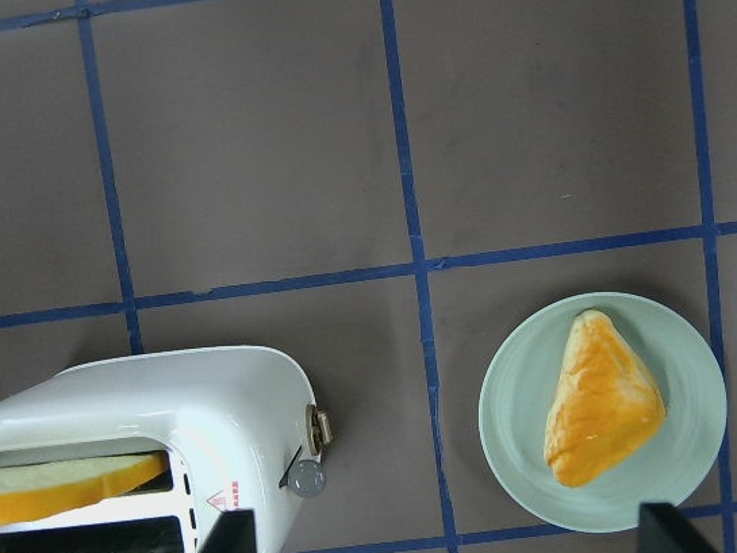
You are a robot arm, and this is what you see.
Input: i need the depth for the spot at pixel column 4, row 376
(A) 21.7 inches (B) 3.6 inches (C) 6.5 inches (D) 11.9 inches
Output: (A)
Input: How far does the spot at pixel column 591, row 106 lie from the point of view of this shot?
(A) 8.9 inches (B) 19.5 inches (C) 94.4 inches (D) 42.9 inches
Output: (B)
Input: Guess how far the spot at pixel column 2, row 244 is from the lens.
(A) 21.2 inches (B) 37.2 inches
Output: (A)
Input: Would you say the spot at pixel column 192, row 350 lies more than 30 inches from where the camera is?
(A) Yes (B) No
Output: (B)
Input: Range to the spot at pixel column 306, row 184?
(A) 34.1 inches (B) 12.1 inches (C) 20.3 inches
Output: (C)
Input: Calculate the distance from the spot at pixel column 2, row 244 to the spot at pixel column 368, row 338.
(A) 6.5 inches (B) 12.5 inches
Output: (B)
